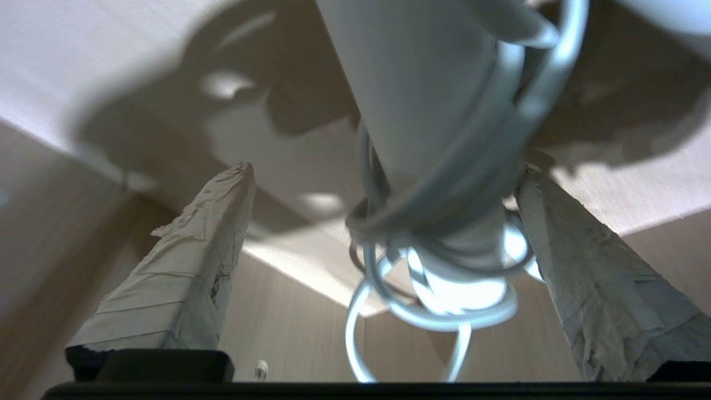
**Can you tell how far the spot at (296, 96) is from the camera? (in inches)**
4.7 in

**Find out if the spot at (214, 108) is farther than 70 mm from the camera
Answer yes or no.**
yes

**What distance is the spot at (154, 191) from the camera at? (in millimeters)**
159 mm

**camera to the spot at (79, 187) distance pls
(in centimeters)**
14.3 cm

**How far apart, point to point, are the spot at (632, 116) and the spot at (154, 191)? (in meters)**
0.189 m

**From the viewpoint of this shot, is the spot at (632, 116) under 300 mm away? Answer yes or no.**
yes

